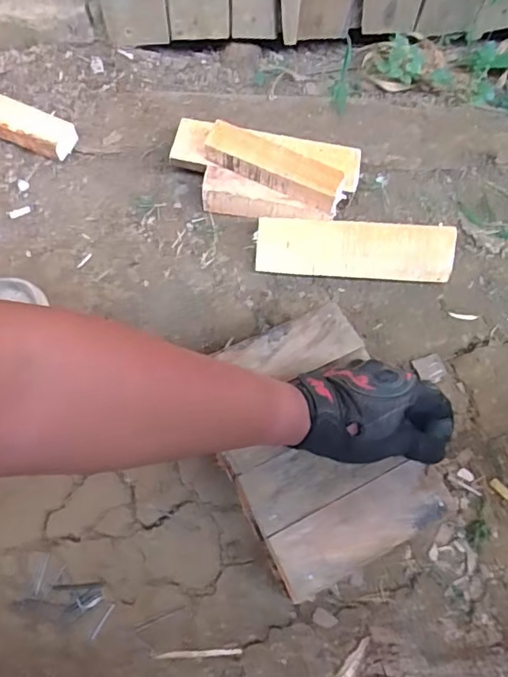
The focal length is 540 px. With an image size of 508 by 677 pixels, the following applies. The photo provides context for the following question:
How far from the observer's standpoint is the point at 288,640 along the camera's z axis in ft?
1.735

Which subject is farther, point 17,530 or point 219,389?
point 17,530

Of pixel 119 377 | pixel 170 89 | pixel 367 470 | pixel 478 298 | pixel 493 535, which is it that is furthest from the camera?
pixel 170 89

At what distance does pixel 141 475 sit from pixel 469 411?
1.249ft

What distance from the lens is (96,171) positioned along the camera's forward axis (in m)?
0.741

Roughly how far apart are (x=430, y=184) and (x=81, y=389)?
605 millimetres

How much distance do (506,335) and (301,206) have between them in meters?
0.300

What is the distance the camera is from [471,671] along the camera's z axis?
0.524 metres

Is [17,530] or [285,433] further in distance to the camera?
[17,530]

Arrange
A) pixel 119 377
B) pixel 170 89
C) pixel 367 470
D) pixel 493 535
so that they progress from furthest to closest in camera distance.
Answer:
pixel 170 89
pixel 493 535
pixel 367 470
pixel 119 377

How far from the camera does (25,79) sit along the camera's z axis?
794 mm

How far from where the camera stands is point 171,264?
691 millimetres

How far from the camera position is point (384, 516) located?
0.500 meters

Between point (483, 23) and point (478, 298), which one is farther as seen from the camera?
point (483, 23)

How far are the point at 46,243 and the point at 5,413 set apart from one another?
1.556ft

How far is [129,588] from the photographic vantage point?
0.544 meters

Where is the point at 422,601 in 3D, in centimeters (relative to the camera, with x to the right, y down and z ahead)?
(16.9, 26.5, 54.5)

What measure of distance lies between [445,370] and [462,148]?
326mm

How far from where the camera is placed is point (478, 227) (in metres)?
0.731

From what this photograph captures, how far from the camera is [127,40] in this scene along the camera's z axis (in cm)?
79.3

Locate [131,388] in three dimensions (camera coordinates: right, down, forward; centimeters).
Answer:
(-7.6, 3.1, 33.4)

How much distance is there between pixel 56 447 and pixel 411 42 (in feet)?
2.698

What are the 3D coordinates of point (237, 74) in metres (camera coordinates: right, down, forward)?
(-0.026, -0.409, 0.838)
